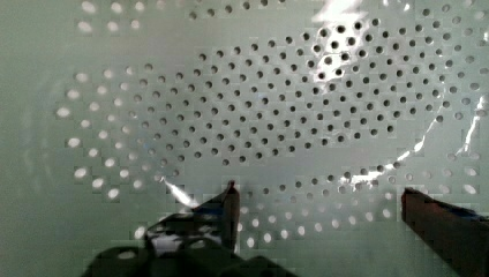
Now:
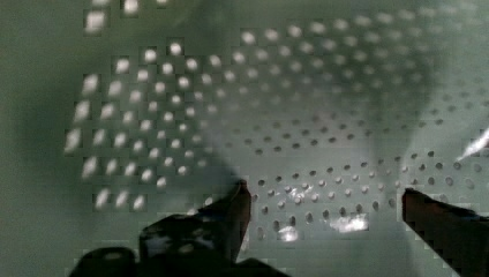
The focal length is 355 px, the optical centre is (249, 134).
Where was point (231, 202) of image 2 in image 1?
on the gripper
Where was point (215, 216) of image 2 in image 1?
on the gripper
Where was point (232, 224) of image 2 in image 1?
on the gripper
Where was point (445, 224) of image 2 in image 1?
on the gripper
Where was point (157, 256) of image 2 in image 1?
on the gripper
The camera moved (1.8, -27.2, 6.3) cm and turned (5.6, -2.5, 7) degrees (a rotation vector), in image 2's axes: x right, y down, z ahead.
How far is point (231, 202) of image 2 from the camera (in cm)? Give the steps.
In image 1: it moves with the camera, so can't triangulate
Depth by eye ≈ 13.7 cm
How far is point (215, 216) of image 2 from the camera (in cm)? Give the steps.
In image 1: it moves with the camera, so can't triangulate
Depth by eye ≈ 12.5 cm
